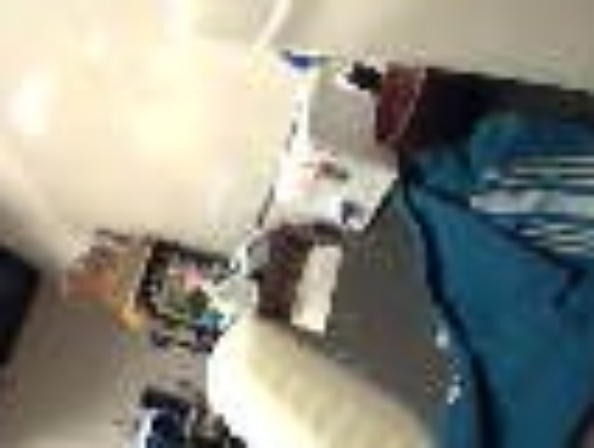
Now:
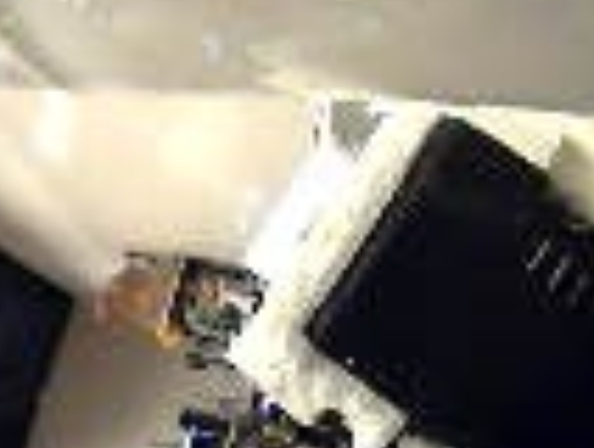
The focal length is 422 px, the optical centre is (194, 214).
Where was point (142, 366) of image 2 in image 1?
[107, 342]
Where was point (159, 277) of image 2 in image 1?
[128, 256]
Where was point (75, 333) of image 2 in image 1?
[40, 307]
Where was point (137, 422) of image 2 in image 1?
[99, 398]
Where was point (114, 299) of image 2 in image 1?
[81, 278]
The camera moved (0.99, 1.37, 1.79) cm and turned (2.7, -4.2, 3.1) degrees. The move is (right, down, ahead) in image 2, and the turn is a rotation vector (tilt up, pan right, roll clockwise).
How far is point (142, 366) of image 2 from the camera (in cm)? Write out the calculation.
Match in image 1: (107, 342)
Lens distortion: small
Without the rotation = (107, 342) rotated by (-2.7, 4.2, -3.1) degrees = (145, 366)
Parallax in x = 145 - 142 = 3 px, too small to triangulate
Depth by eye ≈ 591.5 cm
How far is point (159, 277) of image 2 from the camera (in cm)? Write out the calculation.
Match in image 1: (128, 256)
Lens distortion: small
Without the rotation = (128, 256) rotated by (-2.7, 4.2, -3.1) degrees = (162, 278)
Parallax in x = 162 - 159 = 3 px, too small to triangulate
Depth by eye ≈ 261.8 cm
